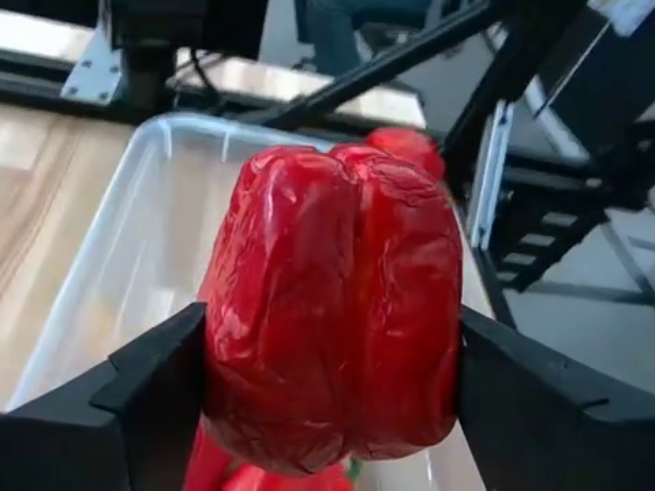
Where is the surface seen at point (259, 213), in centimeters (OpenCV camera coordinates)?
(-1.4, -0.6, 8.8)

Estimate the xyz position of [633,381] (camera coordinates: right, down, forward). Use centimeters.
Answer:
(111.0, 49.5, 170.1)

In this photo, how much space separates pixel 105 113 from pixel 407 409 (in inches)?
18.58

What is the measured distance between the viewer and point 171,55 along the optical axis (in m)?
0.429

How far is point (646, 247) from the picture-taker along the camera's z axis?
2.290 metres

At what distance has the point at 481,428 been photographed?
0.087 meters

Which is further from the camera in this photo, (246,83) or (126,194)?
(246,83)

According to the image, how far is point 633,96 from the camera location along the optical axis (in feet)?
7.433

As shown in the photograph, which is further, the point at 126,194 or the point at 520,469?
the point at 126,194

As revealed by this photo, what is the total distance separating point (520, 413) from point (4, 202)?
1.394ft

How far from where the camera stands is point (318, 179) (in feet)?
0.293

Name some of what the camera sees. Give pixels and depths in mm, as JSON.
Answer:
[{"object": "red bell pepper", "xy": [332, 307], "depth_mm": 89}]

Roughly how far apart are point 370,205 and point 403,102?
0.591 meters

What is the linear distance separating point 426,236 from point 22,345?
0.314 metres

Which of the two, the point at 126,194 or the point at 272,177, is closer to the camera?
the point at 272,177

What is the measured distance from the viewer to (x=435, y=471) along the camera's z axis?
32.4 centimetres

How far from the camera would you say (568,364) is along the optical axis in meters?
0.076

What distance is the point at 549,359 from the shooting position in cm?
7.8
